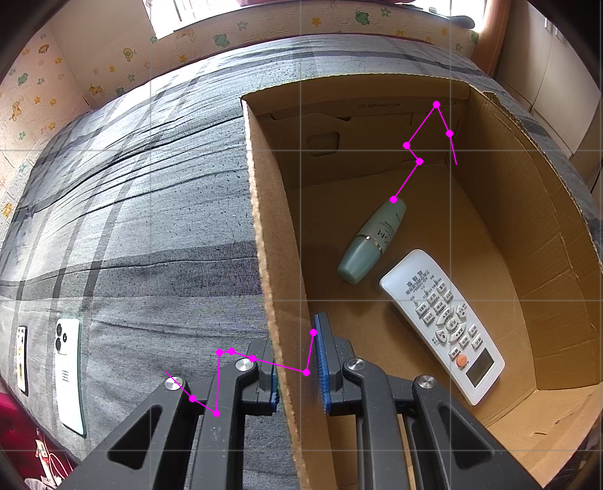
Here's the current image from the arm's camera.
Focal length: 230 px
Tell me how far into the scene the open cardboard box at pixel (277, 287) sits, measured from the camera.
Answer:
Around 0.081m.
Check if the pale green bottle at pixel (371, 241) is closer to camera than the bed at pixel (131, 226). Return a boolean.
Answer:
True
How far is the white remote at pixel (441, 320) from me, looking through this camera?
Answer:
Around 0.138m.
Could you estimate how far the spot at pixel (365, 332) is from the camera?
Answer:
Around 0.166m.
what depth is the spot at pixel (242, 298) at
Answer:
Around 0.190m.
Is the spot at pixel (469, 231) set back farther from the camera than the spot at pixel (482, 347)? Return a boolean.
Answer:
True
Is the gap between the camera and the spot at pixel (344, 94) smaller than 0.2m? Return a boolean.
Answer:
True
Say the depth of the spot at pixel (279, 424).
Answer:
Around 0.140m.
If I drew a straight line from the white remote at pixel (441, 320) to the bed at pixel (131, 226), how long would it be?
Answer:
Around 0.356m.
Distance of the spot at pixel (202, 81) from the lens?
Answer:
Around 0.444m.
